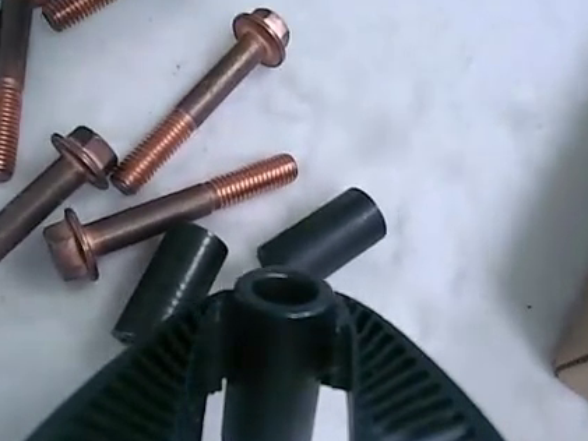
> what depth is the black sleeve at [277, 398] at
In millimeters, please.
124
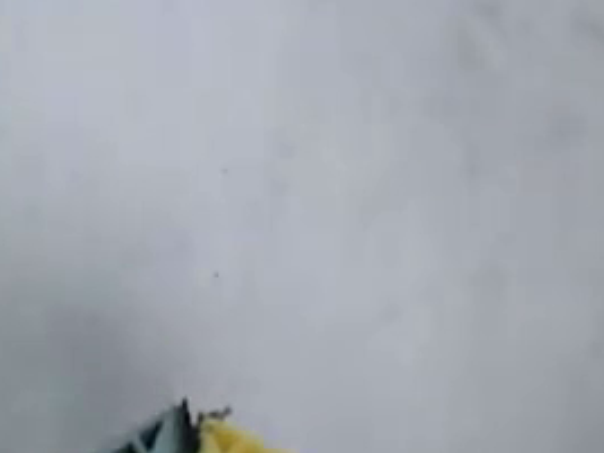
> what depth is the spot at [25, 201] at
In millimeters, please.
172
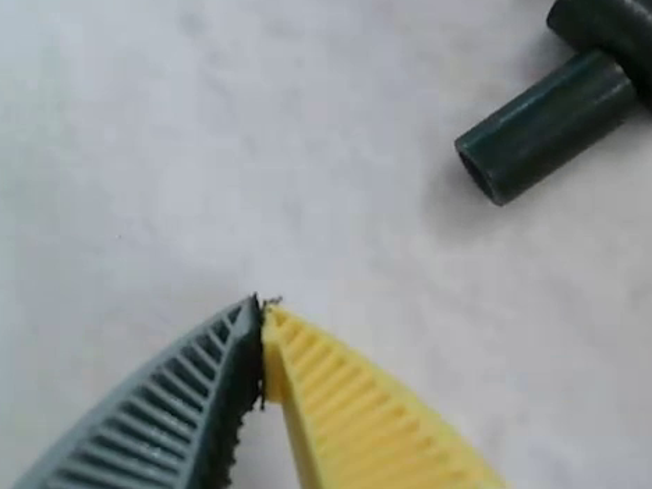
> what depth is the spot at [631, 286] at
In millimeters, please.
145
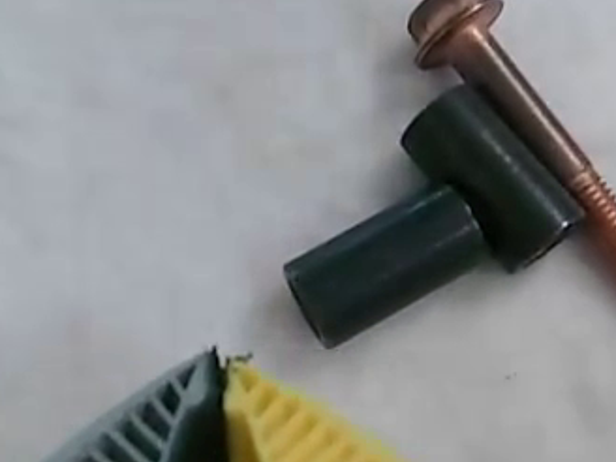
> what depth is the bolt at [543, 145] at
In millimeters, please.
177
